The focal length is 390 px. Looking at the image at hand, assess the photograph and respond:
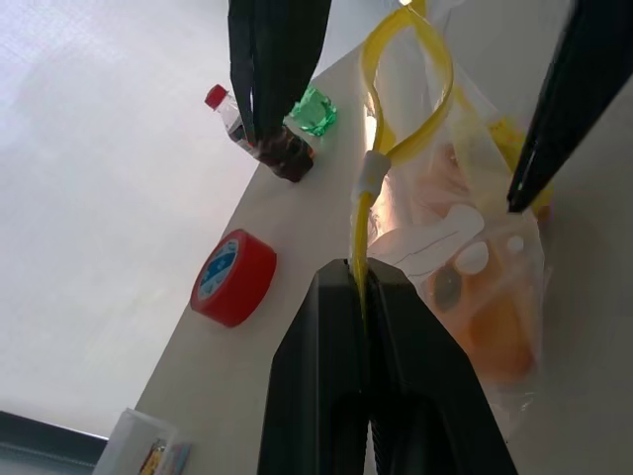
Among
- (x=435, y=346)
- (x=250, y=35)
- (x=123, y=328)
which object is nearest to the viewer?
(x=435, y=346)

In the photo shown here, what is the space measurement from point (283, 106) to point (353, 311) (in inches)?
2.20

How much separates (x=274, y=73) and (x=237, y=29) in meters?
0.014

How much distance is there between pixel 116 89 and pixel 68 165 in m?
0.176

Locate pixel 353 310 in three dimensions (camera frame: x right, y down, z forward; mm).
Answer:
(7, 13, 72)

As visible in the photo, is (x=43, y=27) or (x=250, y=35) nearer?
(x=250, y=35)

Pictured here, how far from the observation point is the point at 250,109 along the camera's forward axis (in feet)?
0.317

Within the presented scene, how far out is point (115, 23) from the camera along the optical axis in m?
0.752

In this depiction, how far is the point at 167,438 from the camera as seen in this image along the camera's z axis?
0.420 metres

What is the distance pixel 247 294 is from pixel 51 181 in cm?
49.0

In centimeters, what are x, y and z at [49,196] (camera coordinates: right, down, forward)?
(-47.5, -7.9, 69.0)

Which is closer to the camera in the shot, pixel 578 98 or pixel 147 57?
pixel 578 98

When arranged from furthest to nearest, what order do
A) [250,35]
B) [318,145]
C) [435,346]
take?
[318,145], [250,35], [435,346]

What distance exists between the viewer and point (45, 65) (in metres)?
0.684

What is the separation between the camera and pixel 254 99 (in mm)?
95

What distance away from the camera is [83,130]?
721mm

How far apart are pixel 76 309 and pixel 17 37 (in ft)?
1.586

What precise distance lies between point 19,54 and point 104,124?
16.2 cm

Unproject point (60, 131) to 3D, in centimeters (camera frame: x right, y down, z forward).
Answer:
(-46.1, -19.8, 69.8)

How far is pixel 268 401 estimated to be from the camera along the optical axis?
0.202ft

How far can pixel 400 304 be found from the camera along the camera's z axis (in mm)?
72

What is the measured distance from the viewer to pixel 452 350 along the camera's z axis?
0.065 meters

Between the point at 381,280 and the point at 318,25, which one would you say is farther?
the point at 318,25
